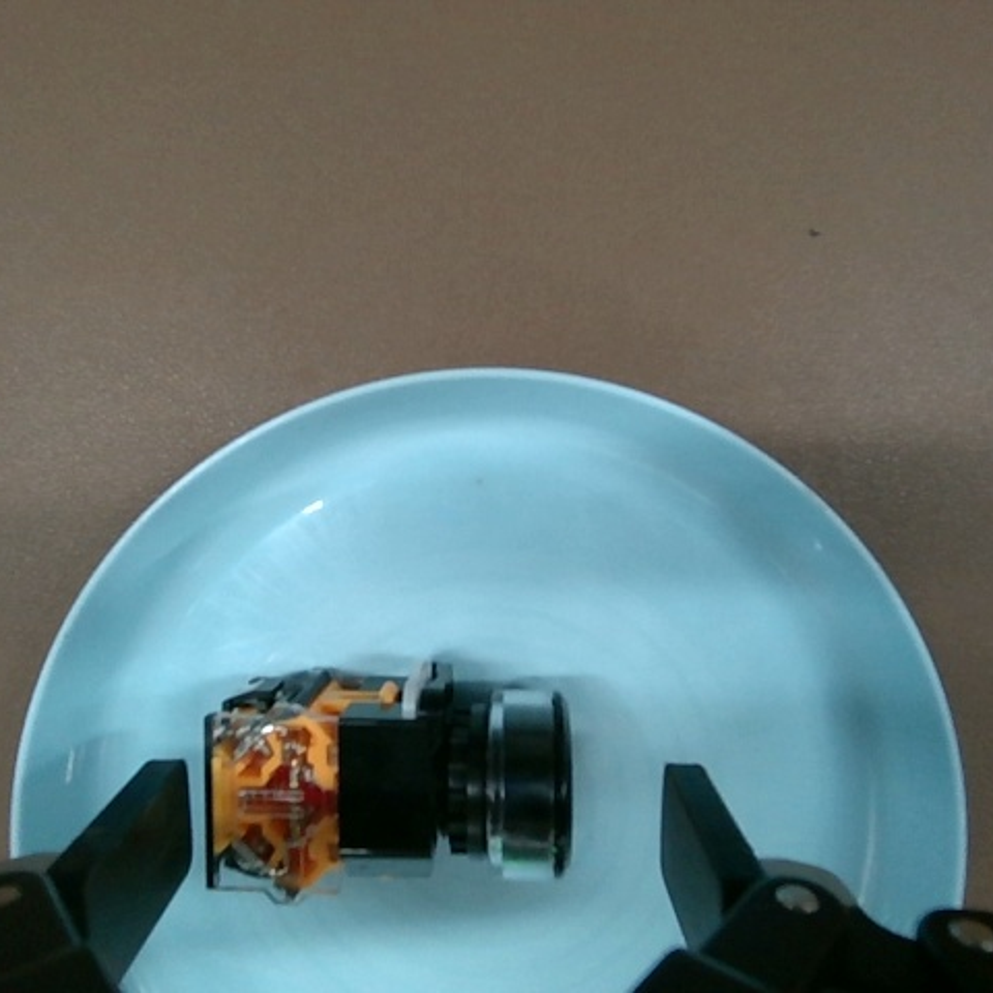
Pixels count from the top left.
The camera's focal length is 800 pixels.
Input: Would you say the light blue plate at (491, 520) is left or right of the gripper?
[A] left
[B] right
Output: [B] right
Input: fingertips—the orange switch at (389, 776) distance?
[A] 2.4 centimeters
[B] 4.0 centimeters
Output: [A] 2.4 centimeters
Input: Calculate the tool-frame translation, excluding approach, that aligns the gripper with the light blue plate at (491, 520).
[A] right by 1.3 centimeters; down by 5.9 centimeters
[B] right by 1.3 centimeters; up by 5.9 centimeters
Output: [B] right by 1.3 centimeters; up by 5.9 centimeters
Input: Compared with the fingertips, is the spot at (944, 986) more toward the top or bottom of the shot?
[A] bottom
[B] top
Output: [A] bottom
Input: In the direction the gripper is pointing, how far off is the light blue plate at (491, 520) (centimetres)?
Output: 0.8 centimeters
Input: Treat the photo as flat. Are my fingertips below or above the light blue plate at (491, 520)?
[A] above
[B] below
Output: [B] below
